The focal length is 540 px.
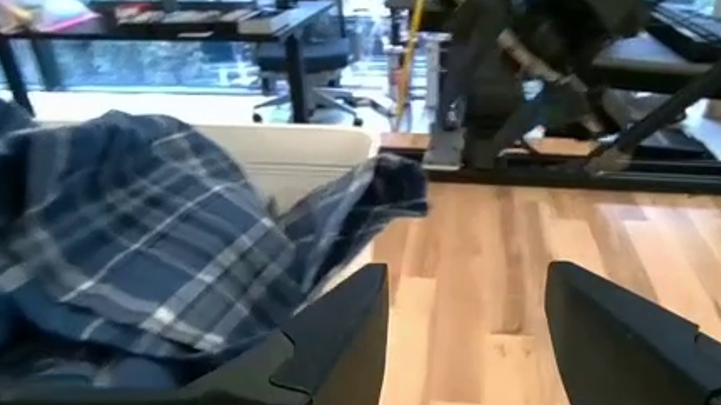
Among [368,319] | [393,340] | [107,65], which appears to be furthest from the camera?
[107,65]

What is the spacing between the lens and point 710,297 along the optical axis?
51.6 centimetres

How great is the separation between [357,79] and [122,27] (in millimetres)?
1581

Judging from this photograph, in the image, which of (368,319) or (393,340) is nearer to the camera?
(368,319)

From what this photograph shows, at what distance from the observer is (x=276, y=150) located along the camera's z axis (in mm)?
386

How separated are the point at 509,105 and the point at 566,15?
1.056 feet

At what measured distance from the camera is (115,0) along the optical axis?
233.6cm

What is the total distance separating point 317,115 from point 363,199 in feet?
8.889

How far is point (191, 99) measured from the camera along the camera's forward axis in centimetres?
339.6

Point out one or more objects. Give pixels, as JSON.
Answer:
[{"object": "shirt", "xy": [85, 259]}]

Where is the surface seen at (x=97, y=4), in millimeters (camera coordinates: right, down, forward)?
(-1073, -816, 2287)

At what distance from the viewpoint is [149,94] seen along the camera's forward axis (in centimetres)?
351.6

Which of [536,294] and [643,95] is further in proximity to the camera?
[643,95]

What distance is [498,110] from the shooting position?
0.703 meters

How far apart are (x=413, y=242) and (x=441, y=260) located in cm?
4.8

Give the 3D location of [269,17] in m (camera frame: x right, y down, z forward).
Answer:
(-0.346, -0.713, 2.102)

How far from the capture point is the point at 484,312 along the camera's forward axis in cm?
52.2

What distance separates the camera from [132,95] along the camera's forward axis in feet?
11.457
